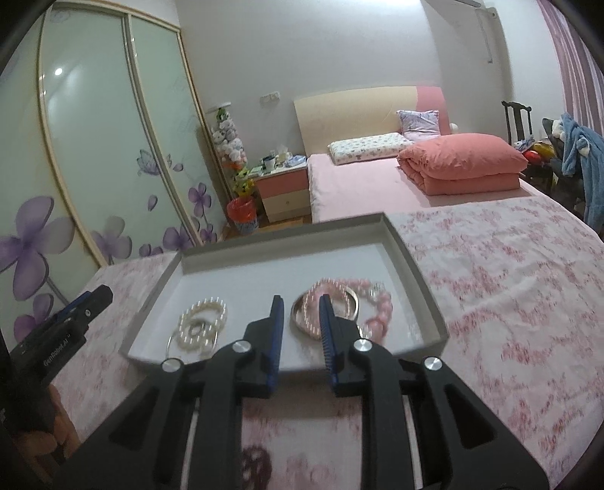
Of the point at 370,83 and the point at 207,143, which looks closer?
the point at 370,83

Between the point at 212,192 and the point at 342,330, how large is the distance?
2.172 meters

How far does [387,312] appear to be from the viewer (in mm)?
197

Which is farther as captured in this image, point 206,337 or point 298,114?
point 298,114

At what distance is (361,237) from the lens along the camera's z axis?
0.314 m

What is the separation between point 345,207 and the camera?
3.643 feet

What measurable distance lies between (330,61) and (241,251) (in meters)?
2.152

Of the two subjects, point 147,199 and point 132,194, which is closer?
point 132,194

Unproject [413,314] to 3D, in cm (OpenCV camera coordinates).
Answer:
(10.7, 6.6, 19.7)

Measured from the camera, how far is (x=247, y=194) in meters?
2.094

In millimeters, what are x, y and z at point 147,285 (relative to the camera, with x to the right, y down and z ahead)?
(-279, 73, 352)

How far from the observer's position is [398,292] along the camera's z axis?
0.738 ft

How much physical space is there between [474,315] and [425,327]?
0.190ft

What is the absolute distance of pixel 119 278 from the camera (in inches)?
15.86

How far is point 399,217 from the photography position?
1.142 ft

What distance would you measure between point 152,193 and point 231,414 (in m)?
1.547

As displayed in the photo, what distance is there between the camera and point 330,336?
0.284ft
